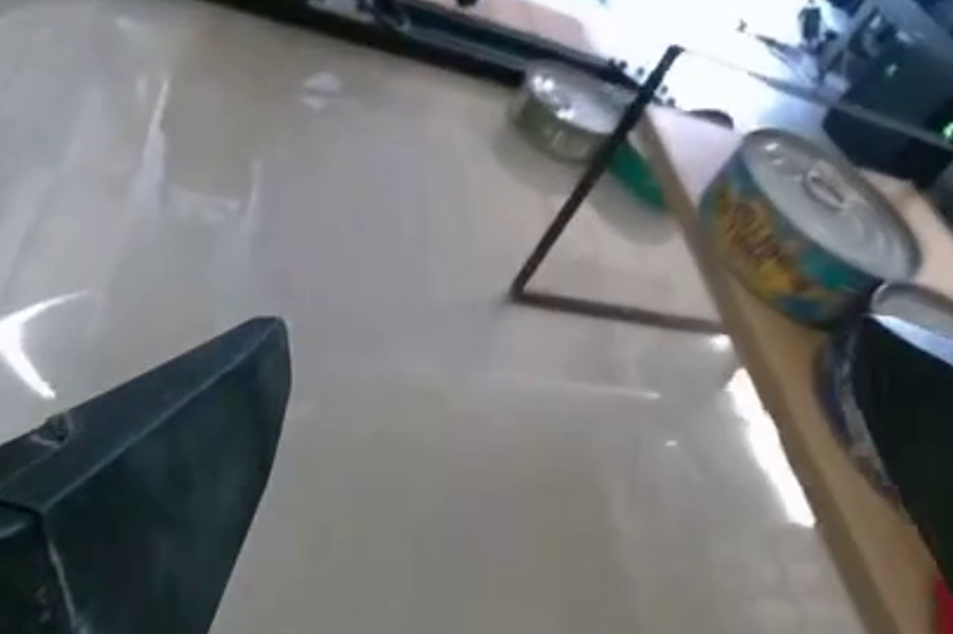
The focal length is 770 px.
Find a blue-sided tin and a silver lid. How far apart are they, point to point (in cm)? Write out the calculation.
Blue-sided tin: pixel (812, 241), depth ≈ 28.2 cm
Silver lid: pixel (817, 192), depth ≈ 31.4 cm
Offset in the image plane ≈ 2.4 cm
Depth offset = 31.4 - 28.2 = 3.2 cm
Total distance = √(offset in the image plane² + depth offset²) = √(2.4² + 3.2²) = 4.0 cm
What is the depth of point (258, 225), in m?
0.408
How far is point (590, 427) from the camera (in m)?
0.409
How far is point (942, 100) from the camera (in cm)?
284.8
